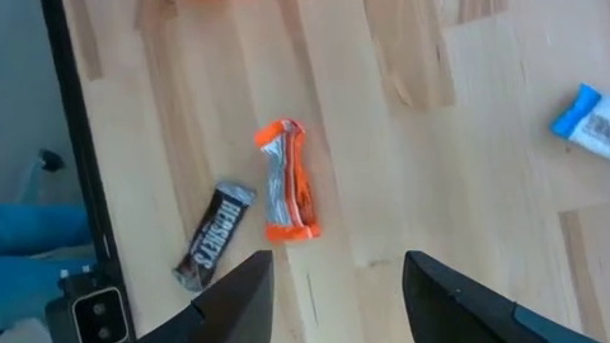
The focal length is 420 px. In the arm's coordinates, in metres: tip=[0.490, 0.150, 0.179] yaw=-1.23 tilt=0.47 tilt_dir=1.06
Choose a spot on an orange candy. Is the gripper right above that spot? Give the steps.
Orange candy: pixel (289, 198)
Spot straight below the gripper: (409, 229)
Error right in the image ≈ -0.076 m
Error up in the image ≈ 0.020 m
Image right, in the arm's axes = (cos(yaw), sin(yaw)) = (cos(-1.23), sin(-1.23)) = (0.334, -0.942)
Image up, in the arm's axes = (-sin(yaw), cos(yaw)) = (0.942, 0.334)
Move = error right · image right + error up · image up = -0.076 · (0.334, -0.942) + 0.020 · (0.942, 0.334) = (-0.007, 0.078) m
Goal = tip + move = (0.490, 0.150) + (-0.007, 0.078) = (0.483, 0.228) m
Distance to move = √((-0.007)² + 0.078²) = 0.078 m
Lined up (within 0.02 m)? 0.078 ≥ 0.02, so no
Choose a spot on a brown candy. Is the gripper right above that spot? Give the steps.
Brown candy: pixel (214, 236)
Spot straight below the gripper: (409, 229)
Error right in the image ≈ -0.135 m
Error up in the image ≈ -0.007 m
Image right, in the arm's axes = (cos(yaw), sin(yaw)) = (cos(-1.23), sin(-1.23)) = (0.334, -0.942)
Image up, in the arm's axes = (-sin(yaw), cos(yaw)) = (0.942, 0.334)
Move = error right · image right + error up · image up = -0.135 · (0.334, -0.942) + (-0.007) · (0.942, 0.334) = (-0.052, 0.125) m
Goal = tip + move = (0.490, 0.150) + (-0.052, 0.125) = (0.438, 0.275) m
Distance to move = √((-0.052)² + 0.125²) = 0.135 m
Lined up (within 0.02 m)? 0.135 ≥ 0.02, so no
